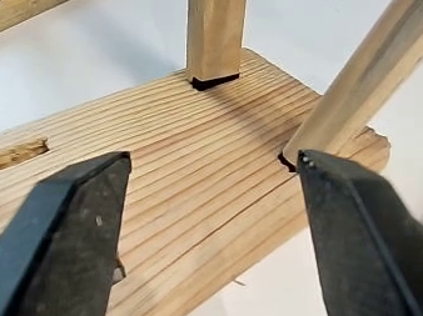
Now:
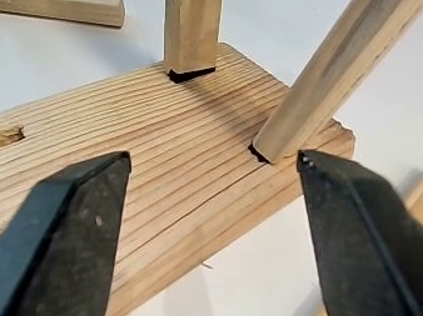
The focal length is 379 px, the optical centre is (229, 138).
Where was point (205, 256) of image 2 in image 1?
[237, 273]
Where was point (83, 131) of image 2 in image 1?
[107, 143]
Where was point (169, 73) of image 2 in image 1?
[192, 80]
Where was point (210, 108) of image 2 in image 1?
[236, 115]
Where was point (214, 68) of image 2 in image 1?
[238, 74]
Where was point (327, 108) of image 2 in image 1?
[364, 115]
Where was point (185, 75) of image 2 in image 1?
[209, 83]
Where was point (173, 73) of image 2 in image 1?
[196, 80]
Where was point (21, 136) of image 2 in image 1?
[46, 149]
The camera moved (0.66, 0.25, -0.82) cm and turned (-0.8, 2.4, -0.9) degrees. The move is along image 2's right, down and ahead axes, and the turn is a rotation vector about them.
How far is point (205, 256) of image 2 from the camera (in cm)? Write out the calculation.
Same point in image 1: (237, 273)
Lens distortion: small
Without the rotation = (237, 273) rotated by (0.8, -2.4, 0.9) degrees = (219, 267)
Disparity in x = 219 - 205 = 14 px
Pixels from centre = 219 - 229 = -10 px
Depth = (focal length * move right - pixels from centre * move ahead) / disparity = (379 * 0.66 - (-10) * (-0.82)) / 14 = (250.14 - 8.2) / 14 = 241.94 / 14 = 17.3 cm
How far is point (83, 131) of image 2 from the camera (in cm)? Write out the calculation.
Same point in image 1: (107, 143)
Lens distortion: small
Without the rotation = (107, 143) rotated by (0.8, -2.4, 0.9) degrees = (89, 136)
Disparity in x = 89 - 83 = 6 px, too small to triangulate
Depth by eye ~ 20.3 cm
